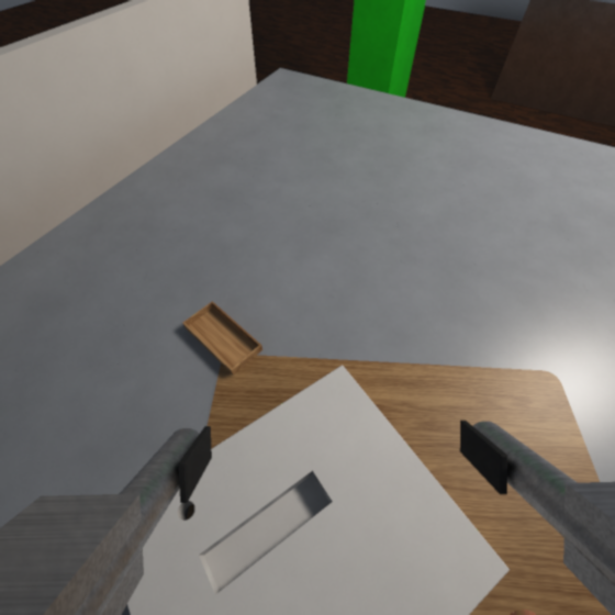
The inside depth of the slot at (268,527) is 1.6 cm.
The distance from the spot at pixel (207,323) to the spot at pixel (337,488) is 20.1 cm.
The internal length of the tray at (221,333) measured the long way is 7.3 cm.
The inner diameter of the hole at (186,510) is 1.2 cm.
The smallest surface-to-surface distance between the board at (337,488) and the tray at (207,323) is 5.5 cm.
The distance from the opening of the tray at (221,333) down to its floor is 0.8 cm.
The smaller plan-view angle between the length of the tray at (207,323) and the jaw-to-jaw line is 45°.
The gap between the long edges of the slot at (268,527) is 2.5 cm.
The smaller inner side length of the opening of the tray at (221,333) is 3.4 cm.
